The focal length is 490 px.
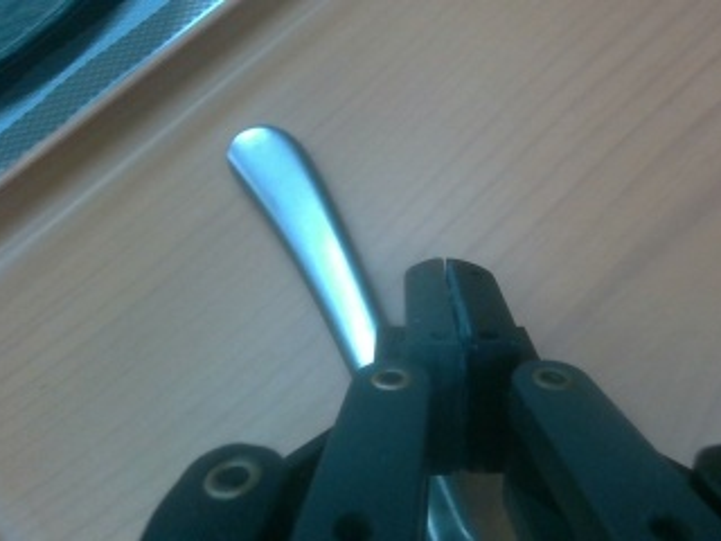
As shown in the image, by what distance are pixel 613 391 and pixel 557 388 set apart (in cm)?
4.9

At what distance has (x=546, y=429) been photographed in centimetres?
5.9

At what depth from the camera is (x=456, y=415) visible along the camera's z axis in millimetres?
76

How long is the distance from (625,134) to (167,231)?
0.399 feet

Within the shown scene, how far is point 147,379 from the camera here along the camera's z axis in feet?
0.379

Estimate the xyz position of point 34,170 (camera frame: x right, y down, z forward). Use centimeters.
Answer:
(-7.9, -2.5, 12.5)

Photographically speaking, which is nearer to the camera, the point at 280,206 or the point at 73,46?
the point at 280,206

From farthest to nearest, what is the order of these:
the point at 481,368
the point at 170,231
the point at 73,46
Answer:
1. the point at 73,46
2. the point at 170,231
3. the point at 481,368

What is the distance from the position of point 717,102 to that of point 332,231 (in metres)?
0.111

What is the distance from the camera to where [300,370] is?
0.113 meters

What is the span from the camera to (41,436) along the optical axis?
0.113 m

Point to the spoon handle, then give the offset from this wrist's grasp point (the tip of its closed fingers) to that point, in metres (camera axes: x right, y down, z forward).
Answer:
(294, 226), offset (-0.034, -0.018, 0.008)

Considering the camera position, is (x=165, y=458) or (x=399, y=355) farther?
(x=165, y=458)

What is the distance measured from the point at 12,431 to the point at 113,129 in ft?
0.248

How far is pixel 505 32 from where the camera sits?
0.453 ft

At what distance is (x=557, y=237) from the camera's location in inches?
4.62

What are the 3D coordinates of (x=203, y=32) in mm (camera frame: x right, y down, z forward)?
(-42, -64, 135)

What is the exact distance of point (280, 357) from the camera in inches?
4.50
